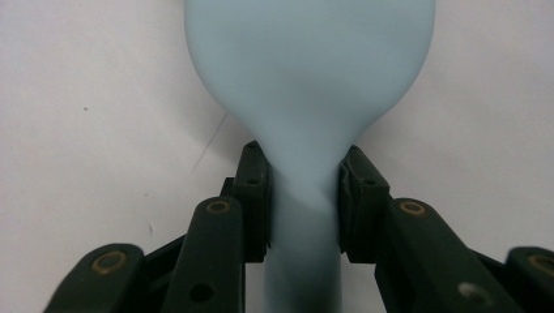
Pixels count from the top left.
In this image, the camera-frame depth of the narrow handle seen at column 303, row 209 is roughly 3 inches.
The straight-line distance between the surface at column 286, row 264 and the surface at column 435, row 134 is 3 inches.
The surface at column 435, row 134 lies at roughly 4 inches from the camera.
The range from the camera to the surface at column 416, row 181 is 4 inches.
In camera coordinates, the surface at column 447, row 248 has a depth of 2 inches.
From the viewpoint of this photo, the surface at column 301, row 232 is 3 inches away.
